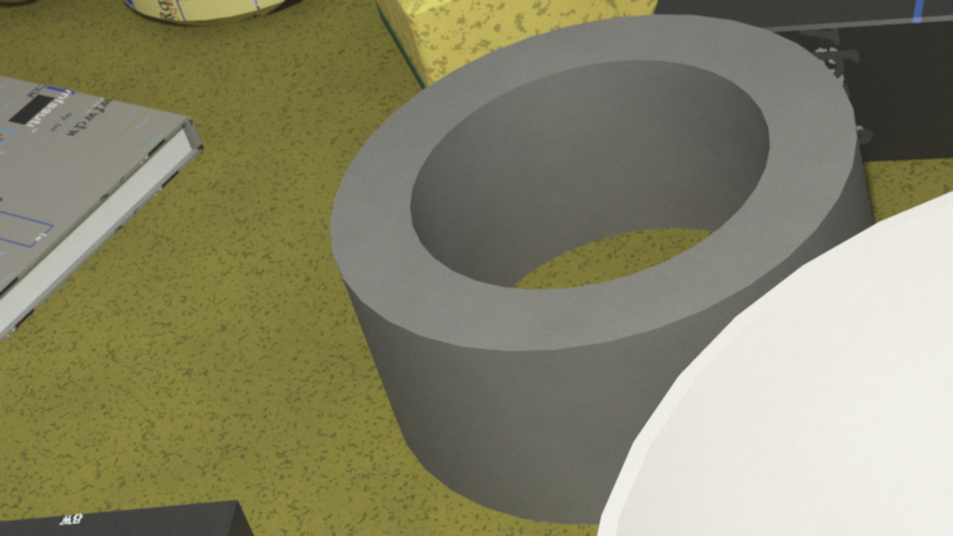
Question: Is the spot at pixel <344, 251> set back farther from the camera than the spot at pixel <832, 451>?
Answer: yes

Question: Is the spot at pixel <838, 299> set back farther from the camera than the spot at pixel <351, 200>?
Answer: no

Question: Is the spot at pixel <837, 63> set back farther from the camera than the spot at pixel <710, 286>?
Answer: yes

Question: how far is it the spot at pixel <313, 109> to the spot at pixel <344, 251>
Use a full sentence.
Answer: The vector from the spot at pixel <313, 109> to the spot at pixel <344, 251> has a length of 141 millimeters.

